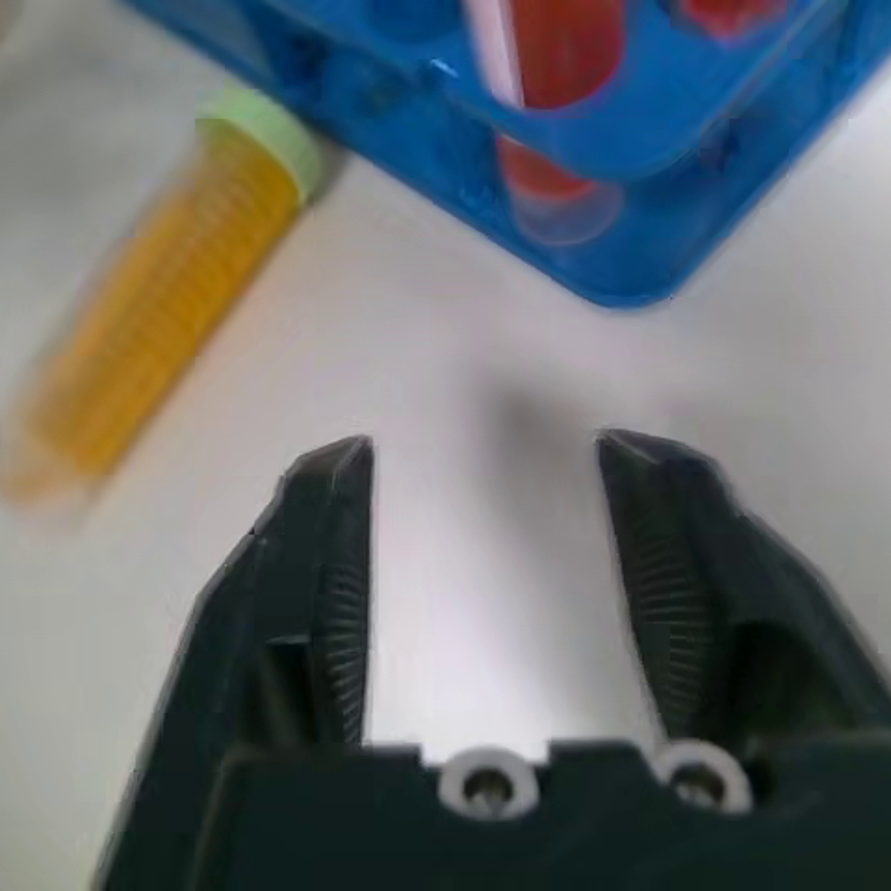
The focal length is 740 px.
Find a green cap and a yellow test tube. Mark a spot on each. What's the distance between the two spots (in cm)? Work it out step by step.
Green cap: at (244, 110), depth ≈ 19.4 cm
Yellow test tube: at (169, 283), depth ≈ 18.5 cm
Gap in the image plane ≈ 5.1 cm
Depth gap = 19.4 - 18.5 = 0.9 cm
Straight-line distance = sqrt(gap in the image plane^2 + depth gap^2) = sqrt(5.1^2 + 0.9^2) = 5.2 cm
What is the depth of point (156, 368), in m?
0.183
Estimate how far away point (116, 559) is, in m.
0.171
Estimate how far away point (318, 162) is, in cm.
19.7
